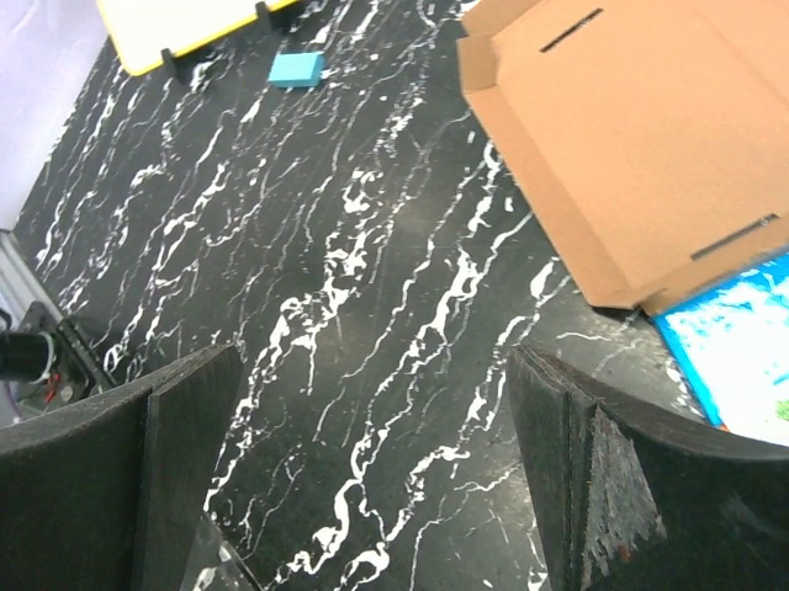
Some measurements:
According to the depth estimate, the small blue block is 0.484 metres from the camera.
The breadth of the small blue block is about 0.032 metres.
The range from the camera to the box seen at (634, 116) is 0.330 metres.
